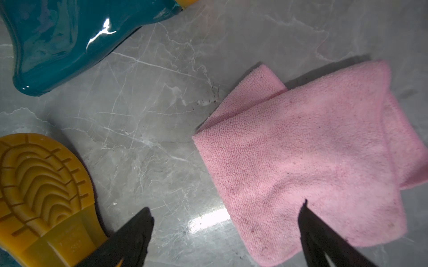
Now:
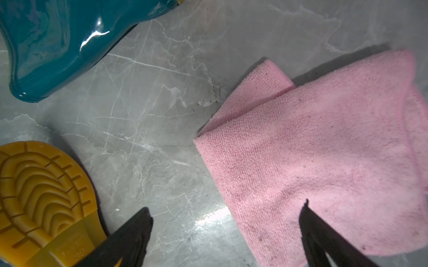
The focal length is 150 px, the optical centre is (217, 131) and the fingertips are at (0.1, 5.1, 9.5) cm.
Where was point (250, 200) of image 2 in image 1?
[244, 194]
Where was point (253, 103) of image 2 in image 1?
[249, 104]
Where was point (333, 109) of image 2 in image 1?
[320, 111]
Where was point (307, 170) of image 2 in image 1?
[296, 166]
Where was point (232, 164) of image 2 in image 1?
[227, 160]
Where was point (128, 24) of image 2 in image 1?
[134, 26]
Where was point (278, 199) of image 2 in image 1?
[270, 193]
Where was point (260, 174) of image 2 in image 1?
[254, 170]
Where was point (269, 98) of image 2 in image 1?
[263, 99]
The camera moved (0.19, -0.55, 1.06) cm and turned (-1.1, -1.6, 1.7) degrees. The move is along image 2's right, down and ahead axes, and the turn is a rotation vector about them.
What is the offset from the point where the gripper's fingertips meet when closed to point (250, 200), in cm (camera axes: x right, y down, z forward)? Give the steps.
Same point in image 1: (244, 194)
Lens distortion: small
With the camera's turn undone = (244, 194) rotated by (1.1, 1.6, -1.7) degrees = (250, 190)
Parallax in y = 190 - 200 = -10 px
Pixels from centre = 190 - 131 = 59 px
Depth = (focal length * move down - pixels from centre * move ahead) / parallax = (150 * (-0.55) - 59 * 1.06) / (-10) = (-82.5 - 62.54) / (-10) = -145.04 / (-10) = 14.5 cm
Right of the camera: about 3.2 cm
Down from the camera: about 6.3 cm
From the fingertips = (right, down, depth) - fingertips = (3.2, 6.3, 14.5) - (0.1, 5.1, 9.5) = (3.1, 1.2, 5.0) cm
Would closing now pinch that exact spot? no
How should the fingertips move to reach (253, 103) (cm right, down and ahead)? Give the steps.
Same point in image 1: (249, 104)
Lens distortion: small
With the camera's turn undone = (249, 104) rotated by (1.1, 1.6, -1.7) degrees = (253, 100)
Parallax in y = 100 - 103 = -3 px, too small to triangulate
Depth by eye: about 14.0 cm
Right of the camera: about 3.3 cm
Down from the camera: about -2.4 cm
From the fingertips = (right, down, depth) - fingertips = (3.3, -2.4, 14.0) - (0.1, 5.1, 9.5) = (3.2, -7.5, 4.5) cm
Would closing now pinch that exact spot? no
